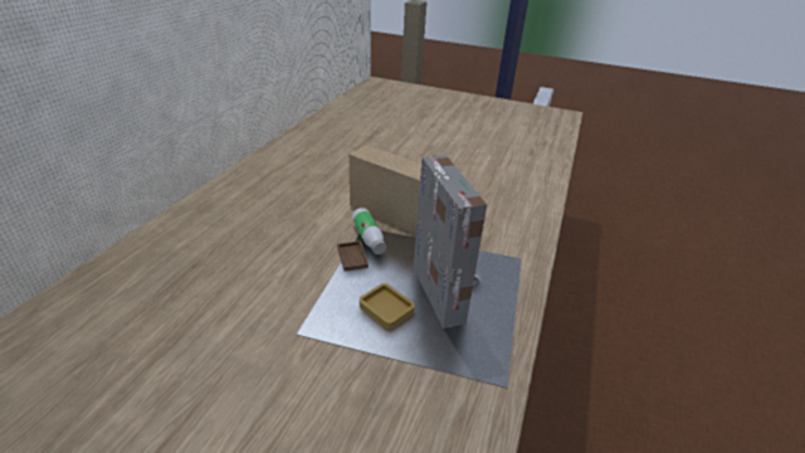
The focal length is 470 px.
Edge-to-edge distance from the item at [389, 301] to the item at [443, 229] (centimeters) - 3.7 centimeters
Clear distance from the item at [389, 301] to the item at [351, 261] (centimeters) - 7.3 centimeters
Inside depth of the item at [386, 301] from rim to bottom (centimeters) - 1.1 centimeters
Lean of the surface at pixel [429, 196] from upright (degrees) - 0°
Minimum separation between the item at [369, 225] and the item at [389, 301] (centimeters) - 10.2 centimeters
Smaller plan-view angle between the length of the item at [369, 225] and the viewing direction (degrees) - 24°
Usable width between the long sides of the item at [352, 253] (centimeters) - 4.5 centimeters
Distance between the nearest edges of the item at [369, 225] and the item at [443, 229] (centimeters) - 7.2 centimeters
